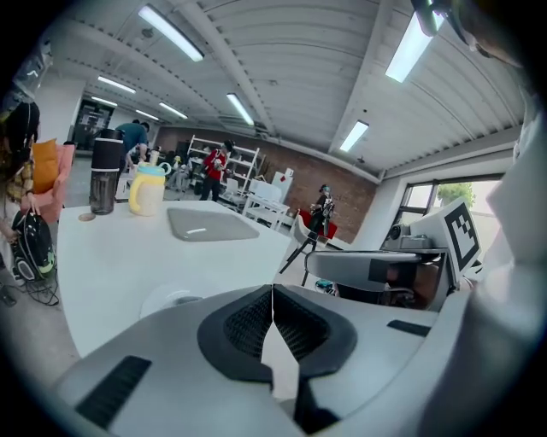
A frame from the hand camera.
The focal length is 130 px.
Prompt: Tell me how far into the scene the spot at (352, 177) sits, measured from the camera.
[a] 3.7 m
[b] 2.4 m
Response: a

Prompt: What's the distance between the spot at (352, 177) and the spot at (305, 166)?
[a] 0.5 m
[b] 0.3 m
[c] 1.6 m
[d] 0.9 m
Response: c

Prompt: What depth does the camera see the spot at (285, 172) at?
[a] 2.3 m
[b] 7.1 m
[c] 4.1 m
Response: c

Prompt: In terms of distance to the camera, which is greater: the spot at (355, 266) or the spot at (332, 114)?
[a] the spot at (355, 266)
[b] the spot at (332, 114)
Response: b

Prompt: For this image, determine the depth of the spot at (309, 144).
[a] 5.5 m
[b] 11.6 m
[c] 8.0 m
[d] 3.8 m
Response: d

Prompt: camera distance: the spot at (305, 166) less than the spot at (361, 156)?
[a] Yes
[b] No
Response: b

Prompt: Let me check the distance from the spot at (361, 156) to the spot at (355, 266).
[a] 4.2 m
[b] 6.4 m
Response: a

